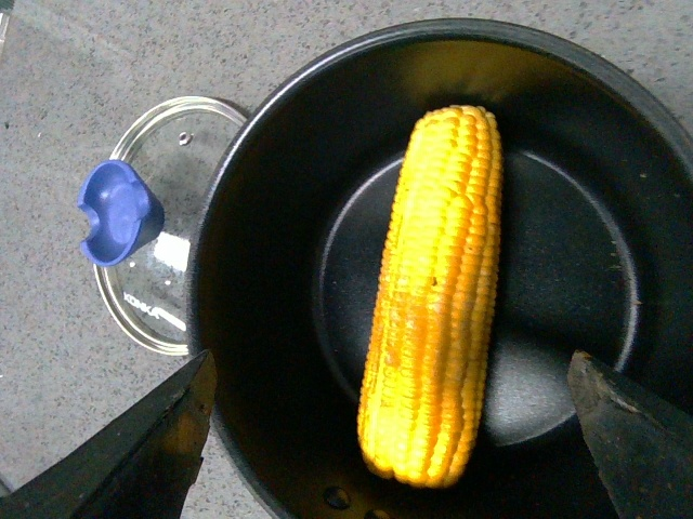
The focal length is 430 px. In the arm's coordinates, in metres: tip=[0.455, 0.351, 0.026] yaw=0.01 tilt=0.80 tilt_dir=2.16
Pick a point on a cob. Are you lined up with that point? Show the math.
Cob: at (434, 292)
Where the gripper would land if it went straight down: (462, 345)
Error right in the picture ~ -0.009 m
Error up in the picture ~ 0.020 m
Picture right, in the arm's axes = (cos(yaw), sin(yaw)) = (cos(0.01), sin(0.01)) = (1.000, 0.010)
Picture up, in the arm's axes = (-sin(yaw), cos(yaw)) = (-0.010, 1.000)
Move = error right * picture right + error up * picture up = -0.009 * (1.000, 0.010) + 0.020 * (-0.010, 1.000) = (-0.009, 0.020) m
Goal = tip + move = (0.455, 0.351) + (-0.009, 0.020) = (0.446, 0.371) m
Distance to move = sqrt((-0.009)**2 + 0.020**2) = 0.022 m
Lined up (within 0.02 m)? 0.022 >= 0.02, so no
